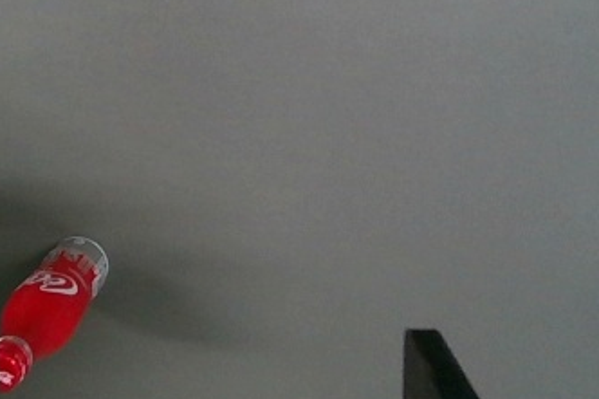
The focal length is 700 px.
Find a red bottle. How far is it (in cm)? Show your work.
Location: (44, 311)
Endpoints: (18, 289), (69, 335)
Size in pixels = √((69 - 18)² + (335 - 289)²) = 69 px
Physical size ≈ 4.9 cm
Depth = focal length × physical size / size in pixels = 700 × 4.9 / 69 = 49.7 cm
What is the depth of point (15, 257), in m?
0.612
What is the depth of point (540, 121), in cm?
59.0
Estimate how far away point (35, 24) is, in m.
0.586
